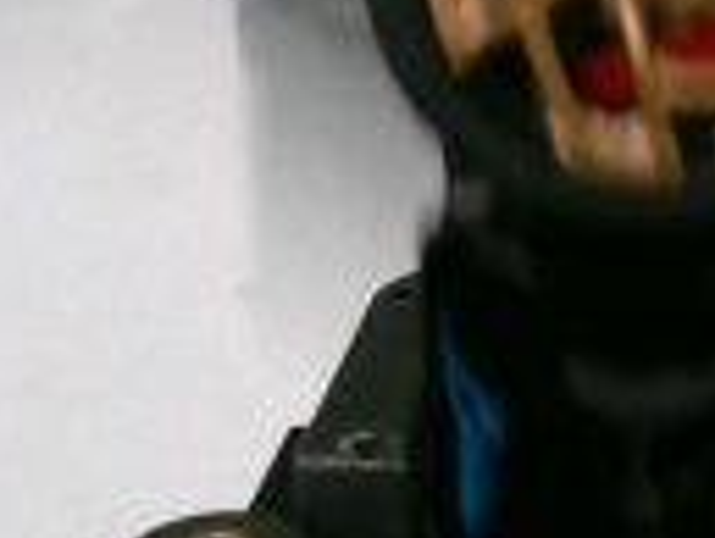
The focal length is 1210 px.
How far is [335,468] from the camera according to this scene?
73 millimetres

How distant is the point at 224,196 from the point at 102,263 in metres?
0.02

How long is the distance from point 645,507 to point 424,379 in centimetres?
1.9

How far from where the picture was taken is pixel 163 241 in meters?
0.20

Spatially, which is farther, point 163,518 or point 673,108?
point 163,518

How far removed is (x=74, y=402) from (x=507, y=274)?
13.2cm

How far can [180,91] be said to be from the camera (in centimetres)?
21.8

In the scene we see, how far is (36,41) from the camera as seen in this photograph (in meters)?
0.23

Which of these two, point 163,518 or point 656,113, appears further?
point 163,518

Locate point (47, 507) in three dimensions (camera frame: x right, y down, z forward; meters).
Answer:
(-0.042, 0.033, 0.178)

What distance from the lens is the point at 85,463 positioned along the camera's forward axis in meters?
0.18

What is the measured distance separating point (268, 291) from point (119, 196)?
3.3cm

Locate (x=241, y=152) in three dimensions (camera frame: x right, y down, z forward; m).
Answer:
(-0.018, -0.019, 0.207)

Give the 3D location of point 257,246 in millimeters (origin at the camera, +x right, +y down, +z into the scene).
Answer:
(-15, -4, 196)

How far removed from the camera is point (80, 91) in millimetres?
222

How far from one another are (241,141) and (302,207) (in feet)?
0.06

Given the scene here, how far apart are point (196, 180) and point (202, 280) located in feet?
0.07

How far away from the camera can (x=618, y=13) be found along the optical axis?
0.06 meters

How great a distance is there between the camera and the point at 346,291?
18.9 centimetres

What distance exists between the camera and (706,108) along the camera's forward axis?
5.9 cm
